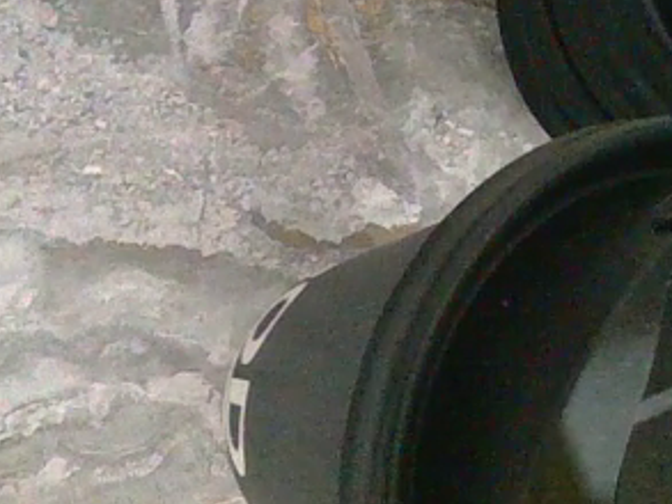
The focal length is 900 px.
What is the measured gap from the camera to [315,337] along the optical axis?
12.7 cm

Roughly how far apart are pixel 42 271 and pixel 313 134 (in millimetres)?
63

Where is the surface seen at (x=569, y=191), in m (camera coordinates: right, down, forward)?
(0.026, -0.007, 0.097)

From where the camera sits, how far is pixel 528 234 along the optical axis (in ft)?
0.312

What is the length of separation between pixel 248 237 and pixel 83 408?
0.158ft

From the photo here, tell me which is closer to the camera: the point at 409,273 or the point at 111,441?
the point at 409,273

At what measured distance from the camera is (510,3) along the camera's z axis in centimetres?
22.0

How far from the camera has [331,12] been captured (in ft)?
0.687

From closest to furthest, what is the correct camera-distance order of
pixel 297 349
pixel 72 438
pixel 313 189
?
pixel 297 349 → pixel 72 438 → pixel 313 189

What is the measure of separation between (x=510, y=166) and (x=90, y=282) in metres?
0.111

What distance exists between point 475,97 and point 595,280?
0.144 m

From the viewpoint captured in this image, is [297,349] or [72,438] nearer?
[297,349]

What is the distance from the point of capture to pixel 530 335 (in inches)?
3.34

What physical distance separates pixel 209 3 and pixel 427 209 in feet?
0.214

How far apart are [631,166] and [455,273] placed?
0.027 m

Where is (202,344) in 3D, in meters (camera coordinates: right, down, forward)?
(-0.027, 0.020, 0.193)

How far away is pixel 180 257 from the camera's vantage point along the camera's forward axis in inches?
7.61

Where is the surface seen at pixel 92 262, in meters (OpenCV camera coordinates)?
(-0.047, 0.002, 0.187)

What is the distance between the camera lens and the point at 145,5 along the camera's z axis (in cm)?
19.4

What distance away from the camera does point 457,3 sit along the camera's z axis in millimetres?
222

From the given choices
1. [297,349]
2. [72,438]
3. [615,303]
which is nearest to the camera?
[615,303]

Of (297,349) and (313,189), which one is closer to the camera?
(297,349)

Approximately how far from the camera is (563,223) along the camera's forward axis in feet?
0.310
